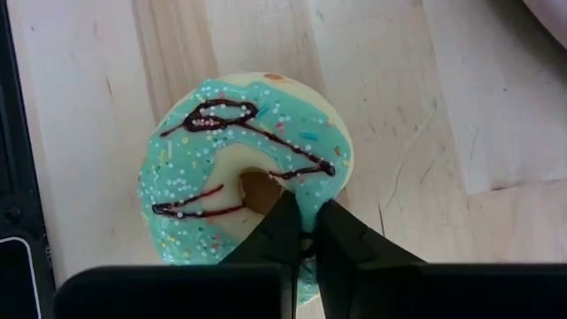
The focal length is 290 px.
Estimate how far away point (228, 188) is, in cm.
9.9
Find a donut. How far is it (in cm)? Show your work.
Pixel: (252, 122)
Opposite edges: (137, 192), (347, 132)
Apparent span = √((347 - 137)² + (192 - 132)²) = 218 px
True span ≈ 7.6 cm
Depth = focal length · true span / apparent span = 290 · 7.6 / 218 = 10.1 cm
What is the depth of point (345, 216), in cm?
8.2
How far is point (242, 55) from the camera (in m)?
0.125
